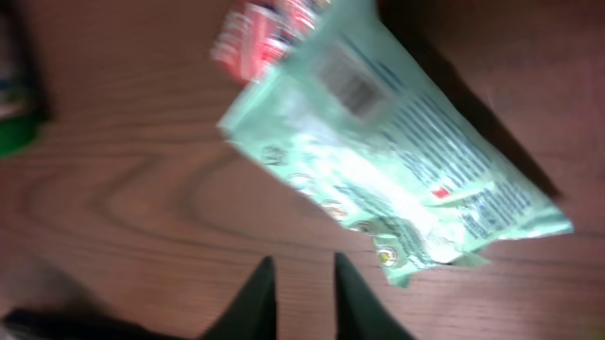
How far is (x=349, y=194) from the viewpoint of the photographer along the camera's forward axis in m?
0.134

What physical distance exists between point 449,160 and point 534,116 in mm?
41

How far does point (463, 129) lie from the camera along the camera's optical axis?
11.2 centimetres

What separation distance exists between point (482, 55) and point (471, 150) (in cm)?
3.7

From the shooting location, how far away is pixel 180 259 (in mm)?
247

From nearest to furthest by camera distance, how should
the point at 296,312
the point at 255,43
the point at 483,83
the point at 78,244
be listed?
the point at 483,83 → the point at 255,43 → the point at 296,312 → the point at 78,244

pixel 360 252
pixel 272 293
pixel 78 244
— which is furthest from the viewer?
pixel 78 244

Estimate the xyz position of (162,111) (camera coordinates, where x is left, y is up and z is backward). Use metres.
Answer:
(0.081, 0.034, -0.180)

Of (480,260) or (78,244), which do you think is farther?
(78,244)

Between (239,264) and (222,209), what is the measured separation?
0.162 feet

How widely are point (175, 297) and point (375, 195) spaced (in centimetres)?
23.3

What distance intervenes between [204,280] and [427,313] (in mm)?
168

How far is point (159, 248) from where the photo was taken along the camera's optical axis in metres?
0.250

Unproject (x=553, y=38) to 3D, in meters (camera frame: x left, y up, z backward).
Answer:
(-0.089, 0.046, -0.106)

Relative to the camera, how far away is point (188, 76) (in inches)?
6.43

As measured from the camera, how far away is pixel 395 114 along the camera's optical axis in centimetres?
10.9

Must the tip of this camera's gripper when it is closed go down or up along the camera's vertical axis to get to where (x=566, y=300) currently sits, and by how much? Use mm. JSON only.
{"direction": "down", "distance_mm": 31}

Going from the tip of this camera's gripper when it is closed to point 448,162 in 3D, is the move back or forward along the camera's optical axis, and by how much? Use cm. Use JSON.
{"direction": "forward", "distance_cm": 1.9}

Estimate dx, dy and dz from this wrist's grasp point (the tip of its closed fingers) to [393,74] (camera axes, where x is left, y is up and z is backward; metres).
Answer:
(-0.031, 0.066, -0.007)

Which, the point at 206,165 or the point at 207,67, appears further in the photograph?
the point at 206,165

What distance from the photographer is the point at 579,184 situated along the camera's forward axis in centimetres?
12.5

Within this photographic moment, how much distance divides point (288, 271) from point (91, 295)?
0.266 metres

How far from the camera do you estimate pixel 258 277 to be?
0.080 metres

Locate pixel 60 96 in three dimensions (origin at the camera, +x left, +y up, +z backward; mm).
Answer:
(161, 48, -204)

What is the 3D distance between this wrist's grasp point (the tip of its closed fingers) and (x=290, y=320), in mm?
164

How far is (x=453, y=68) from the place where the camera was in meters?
0.121
